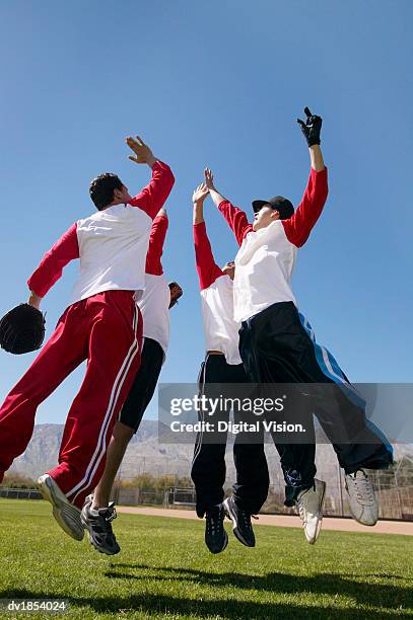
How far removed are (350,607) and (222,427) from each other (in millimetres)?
1710

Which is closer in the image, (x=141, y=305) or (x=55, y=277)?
(x=55, y=277)

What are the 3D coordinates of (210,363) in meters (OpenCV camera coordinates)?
(0.04, 0.49, 4.33)

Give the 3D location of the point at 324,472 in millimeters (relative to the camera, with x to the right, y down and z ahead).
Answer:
(10932, 15126, 43562)

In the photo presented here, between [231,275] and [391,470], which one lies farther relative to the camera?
[391,470]

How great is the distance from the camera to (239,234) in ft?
14.5

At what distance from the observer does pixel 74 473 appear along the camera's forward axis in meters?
2.62

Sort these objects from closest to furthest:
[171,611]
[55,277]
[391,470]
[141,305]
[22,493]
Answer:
[171,611], [55,277], [141,305], [391,470], [22,493]

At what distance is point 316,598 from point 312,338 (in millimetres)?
1670

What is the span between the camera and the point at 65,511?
246cm

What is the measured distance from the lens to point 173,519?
22.2 metres

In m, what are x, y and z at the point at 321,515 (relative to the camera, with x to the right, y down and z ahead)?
(0.75, 1.35, 3.09)

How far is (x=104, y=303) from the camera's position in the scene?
3.12 m

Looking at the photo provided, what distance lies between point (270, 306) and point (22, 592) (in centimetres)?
234

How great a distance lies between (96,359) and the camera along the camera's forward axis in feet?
9.68

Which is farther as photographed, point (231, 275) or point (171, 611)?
point (231, 275)

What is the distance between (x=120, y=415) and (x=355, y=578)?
8.14ft

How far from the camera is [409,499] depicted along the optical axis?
107 feet

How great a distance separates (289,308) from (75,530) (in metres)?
1.99

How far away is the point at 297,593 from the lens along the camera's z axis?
3156 mm

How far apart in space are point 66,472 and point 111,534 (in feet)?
4.12

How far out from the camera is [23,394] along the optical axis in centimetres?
283

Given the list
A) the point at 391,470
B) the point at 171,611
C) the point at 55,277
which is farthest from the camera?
the point at 391,470
